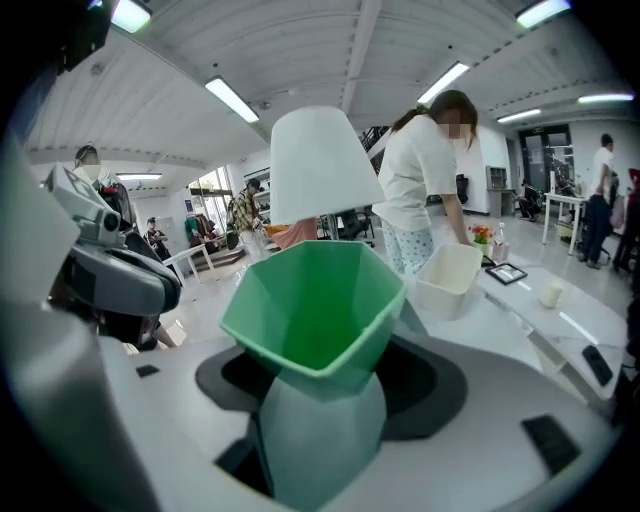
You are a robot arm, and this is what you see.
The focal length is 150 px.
[INFO] point (x=321, y=145) depth (from camera): 17.9 centimetres
[INFO] estimated depth of point (x=225, y=135): 231.4 centimetres
[INFO] point (x=397, y=248) z distance from camera: 98.1 centimetres
